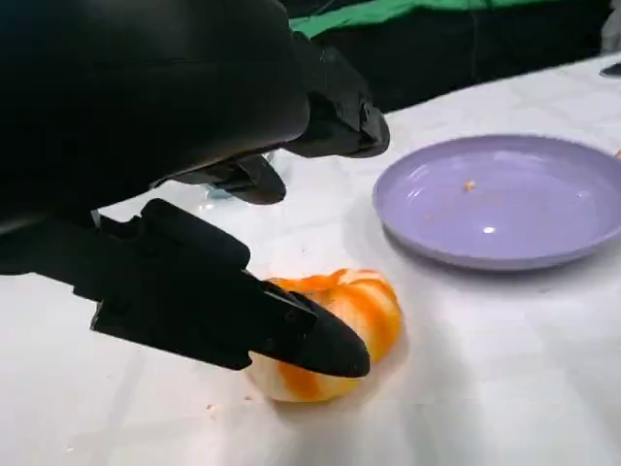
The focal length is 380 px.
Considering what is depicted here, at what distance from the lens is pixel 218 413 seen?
22.5 cm

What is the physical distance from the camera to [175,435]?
0.219 m

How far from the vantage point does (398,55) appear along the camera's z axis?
2.620 ft

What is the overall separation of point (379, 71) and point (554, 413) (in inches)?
29.92

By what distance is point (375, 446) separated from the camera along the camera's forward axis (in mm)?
191

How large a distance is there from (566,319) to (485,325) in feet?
0.150

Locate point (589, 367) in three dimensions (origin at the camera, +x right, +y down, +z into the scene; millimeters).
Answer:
(145, 71, 200)

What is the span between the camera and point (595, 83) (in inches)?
19.98

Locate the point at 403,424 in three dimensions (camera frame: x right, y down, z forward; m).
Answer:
(0.045, 0.099, 0.197)

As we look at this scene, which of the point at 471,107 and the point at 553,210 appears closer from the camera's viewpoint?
the point at 553,210

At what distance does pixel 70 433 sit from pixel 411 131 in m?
0.467

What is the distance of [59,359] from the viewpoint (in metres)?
0.291

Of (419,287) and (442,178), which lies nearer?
(419,287)

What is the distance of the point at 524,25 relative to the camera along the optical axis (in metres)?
0.787

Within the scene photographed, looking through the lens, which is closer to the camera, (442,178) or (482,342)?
(482,342)

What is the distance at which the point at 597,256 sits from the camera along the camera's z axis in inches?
10.26

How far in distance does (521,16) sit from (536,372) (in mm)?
836

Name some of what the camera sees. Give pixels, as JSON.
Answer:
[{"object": "bread", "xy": [354, 311]}]
